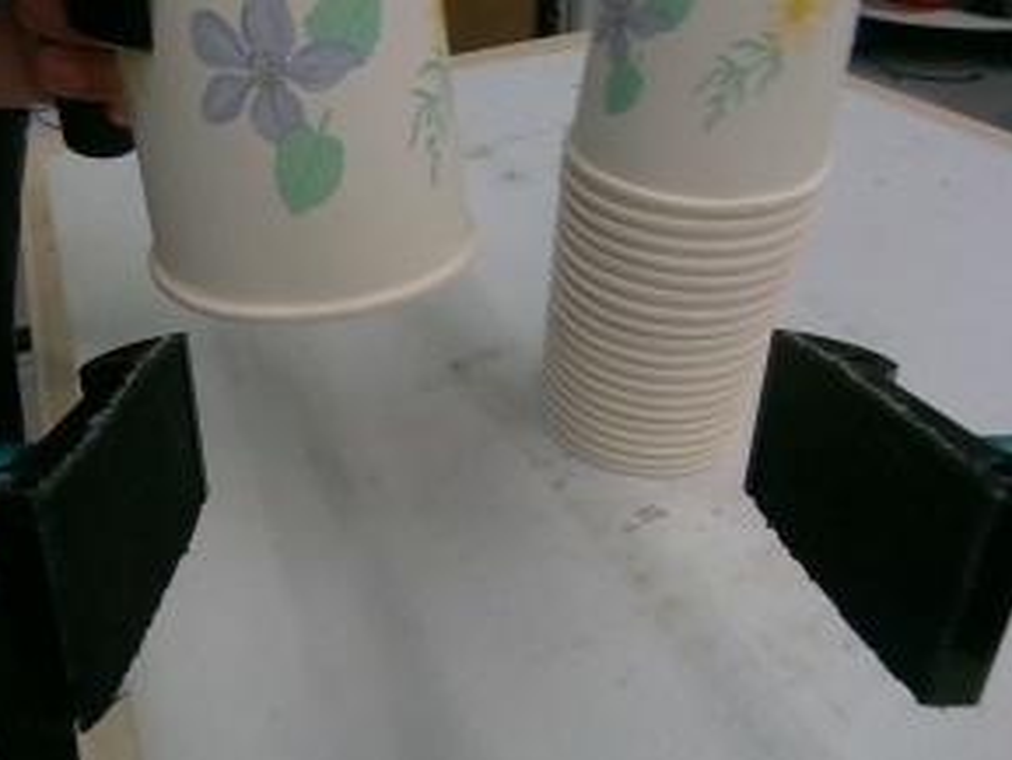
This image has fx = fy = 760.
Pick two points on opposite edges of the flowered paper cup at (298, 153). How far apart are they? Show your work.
Real span: about 5.9 cm
Edge pixels: (146, 174), (455, 132)
Span in pixels = sqrt((455 - 146)^2 + (174 - 132)^2) = 312 px
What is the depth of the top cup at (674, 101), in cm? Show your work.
Real span: about 6.2 cm
Edge pixels: (579, 101), (838, 101)
Span in pixels = 838 - 579 = 259 px
Distance from the camera = focal length * real span / span in pixels = 760 * 6.2 / 259 = 18.2 cm
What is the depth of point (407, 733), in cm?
19.2
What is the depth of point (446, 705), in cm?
19.8
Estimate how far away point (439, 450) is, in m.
0.267
